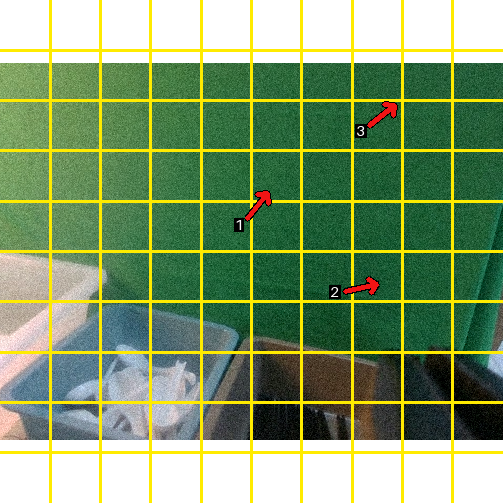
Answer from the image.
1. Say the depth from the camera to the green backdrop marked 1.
70.8 centimeters
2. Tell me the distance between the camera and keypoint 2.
70.4 centimeters
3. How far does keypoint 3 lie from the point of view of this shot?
63.4 centimeters
